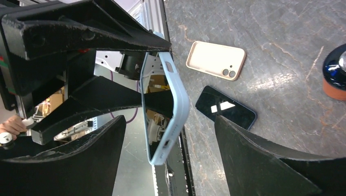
> Is the surface at column 175, row 133 more remote from the camera than the surface at column 253, row 131?
No.
> Is the phone case at column 176, row 102 more remote from the camera than the surface at column 158, row 46?
No.
> Is the surface at column 113, row 49 more remote from the camera than the surface at column 175, row 106?
Yes.
> Is the surface at column 234, row 173 more remote from the camera than the surface at column 330, row 43?
No.
> Measure the surface at column 330, row 43 to the phone case at column 176, row 102, straight line. Give it in mm.
349
